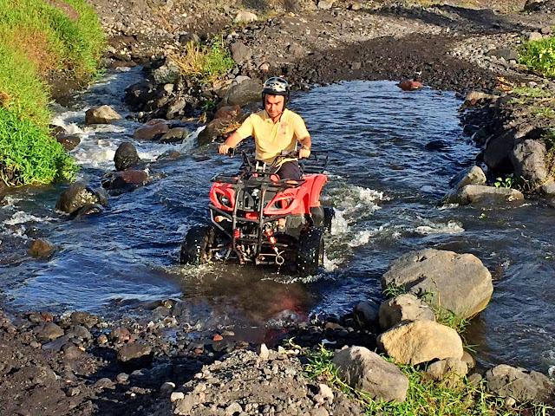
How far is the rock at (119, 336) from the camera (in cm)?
630.5
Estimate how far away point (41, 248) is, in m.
8.555
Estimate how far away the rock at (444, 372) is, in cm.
548.4
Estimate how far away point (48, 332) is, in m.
6.262
